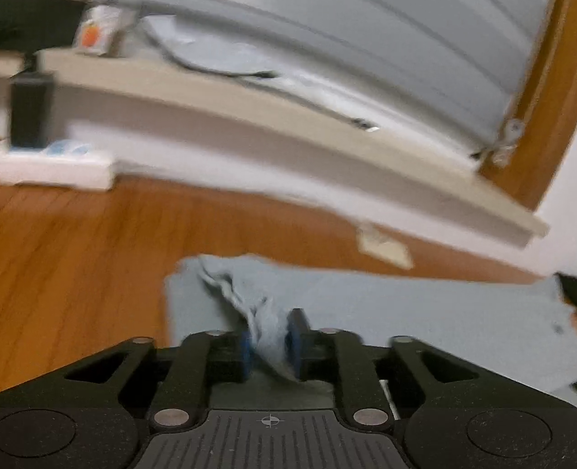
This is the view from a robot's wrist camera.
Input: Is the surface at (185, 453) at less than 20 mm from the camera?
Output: no
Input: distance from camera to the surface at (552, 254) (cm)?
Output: Somewhere near 60.3 cm.
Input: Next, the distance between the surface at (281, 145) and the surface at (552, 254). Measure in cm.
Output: I'd say 66.8 cm.
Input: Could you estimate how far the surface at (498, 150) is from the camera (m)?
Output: The camera is 0.503 m from the surface at (498, 150).
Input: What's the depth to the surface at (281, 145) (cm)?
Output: Maybe 37.1 cm.
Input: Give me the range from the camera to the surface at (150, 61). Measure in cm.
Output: It's about 29.4 cm away.
